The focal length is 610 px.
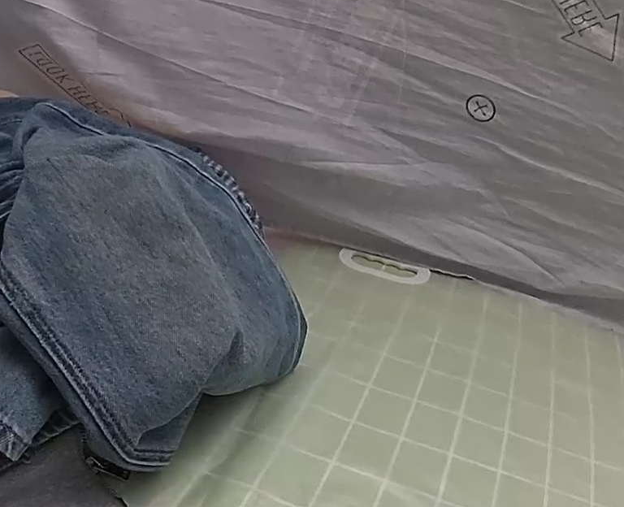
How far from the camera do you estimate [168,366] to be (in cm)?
31.2

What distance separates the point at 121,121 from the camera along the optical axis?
55.4cm

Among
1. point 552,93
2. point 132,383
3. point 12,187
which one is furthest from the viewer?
point 552,93

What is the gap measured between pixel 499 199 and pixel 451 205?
4.9cm

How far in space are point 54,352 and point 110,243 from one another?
72 millimetres

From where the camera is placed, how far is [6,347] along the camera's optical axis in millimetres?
307

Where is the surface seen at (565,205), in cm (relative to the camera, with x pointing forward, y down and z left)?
(56.6, -5.7, -24.9)

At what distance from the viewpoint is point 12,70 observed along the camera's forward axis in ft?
1.65

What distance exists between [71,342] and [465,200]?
41.6 cm

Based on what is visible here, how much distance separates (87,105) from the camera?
1.770 ft

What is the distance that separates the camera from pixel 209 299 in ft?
1.12

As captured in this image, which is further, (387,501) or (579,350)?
(579,350)

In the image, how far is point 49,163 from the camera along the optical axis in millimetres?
343

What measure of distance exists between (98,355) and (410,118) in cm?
38.9

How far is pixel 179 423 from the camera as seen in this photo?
1.095ft

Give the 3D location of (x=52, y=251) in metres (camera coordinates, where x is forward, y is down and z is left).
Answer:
(0.316, -0.005, 0.142)

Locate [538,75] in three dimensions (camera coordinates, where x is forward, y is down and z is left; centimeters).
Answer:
(53.1, -17.5, -21.3)

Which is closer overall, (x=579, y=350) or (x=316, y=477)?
(x=316, y=477)

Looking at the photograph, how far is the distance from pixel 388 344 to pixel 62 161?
29.1 centimetres

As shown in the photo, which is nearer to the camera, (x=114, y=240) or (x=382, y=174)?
(x=114, y=240)

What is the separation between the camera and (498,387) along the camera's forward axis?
18.26 inches

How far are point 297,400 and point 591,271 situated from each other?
34.9 centimetres

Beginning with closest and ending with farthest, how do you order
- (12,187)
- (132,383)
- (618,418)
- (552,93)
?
(132,383) → (12,187) → (618,418) → (552,93)
